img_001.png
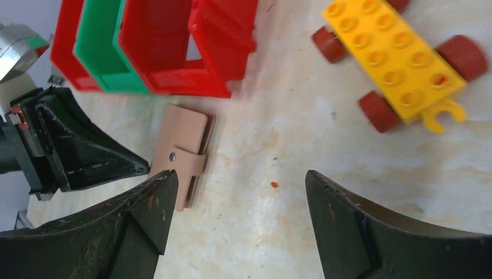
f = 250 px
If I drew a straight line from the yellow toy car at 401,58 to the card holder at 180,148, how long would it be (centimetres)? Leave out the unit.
20.8

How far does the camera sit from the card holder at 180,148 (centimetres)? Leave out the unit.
26.5

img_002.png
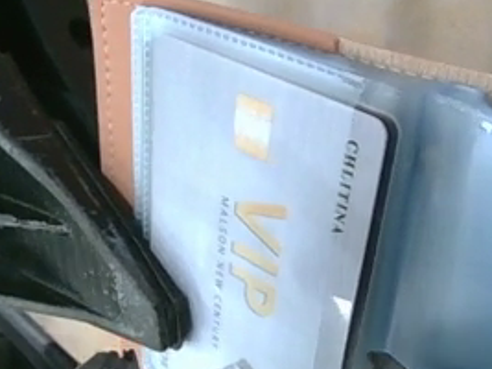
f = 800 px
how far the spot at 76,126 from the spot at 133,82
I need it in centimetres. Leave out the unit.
4.0

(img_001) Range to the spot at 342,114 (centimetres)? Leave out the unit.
18.7

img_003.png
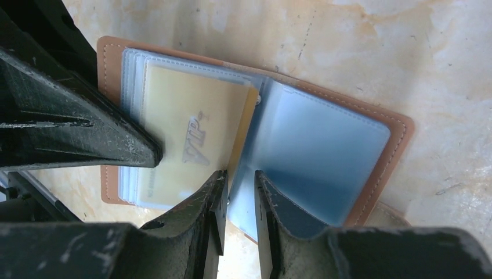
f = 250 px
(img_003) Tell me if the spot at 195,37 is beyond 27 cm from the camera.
no

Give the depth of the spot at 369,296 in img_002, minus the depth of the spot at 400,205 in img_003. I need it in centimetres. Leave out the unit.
2.7

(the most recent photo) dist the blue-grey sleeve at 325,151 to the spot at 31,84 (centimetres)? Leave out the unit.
14.0

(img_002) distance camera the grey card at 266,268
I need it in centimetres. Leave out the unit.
15.6

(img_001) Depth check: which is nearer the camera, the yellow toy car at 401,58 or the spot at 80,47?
yellow toy car at 401,58

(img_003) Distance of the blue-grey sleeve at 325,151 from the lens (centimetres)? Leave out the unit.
12.4

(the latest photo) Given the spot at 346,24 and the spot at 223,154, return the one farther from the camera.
spot at 223,154

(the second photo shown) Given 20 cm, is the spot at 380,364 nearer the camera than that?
yes

